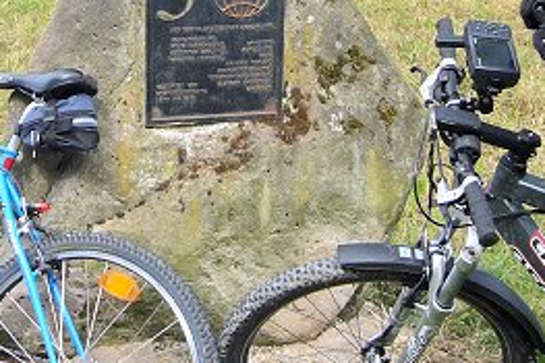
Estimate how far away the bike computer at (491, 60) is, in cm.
321.3
